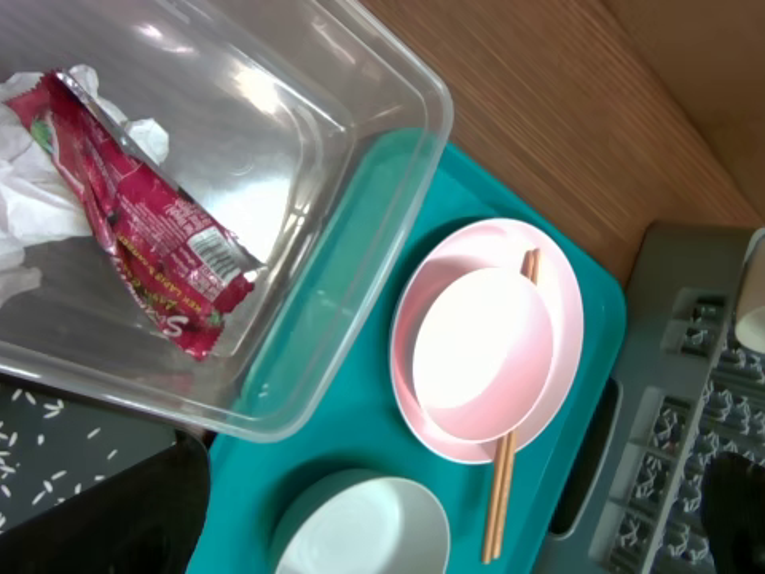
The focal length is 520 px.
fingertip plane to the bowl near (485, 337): 27.4 centimeters
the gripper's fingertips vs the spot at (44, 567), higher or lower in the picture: Higher
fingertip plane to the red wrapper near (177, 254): 17.4 centimeters
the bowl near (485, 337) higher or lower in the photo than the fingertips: Higher
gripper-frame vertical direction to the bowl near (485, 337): Down
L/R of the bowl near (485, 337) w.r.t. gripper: Right
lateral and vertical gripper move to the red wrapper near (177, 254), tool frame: 14.3 centimeters to the left, 2.8 centimeters down
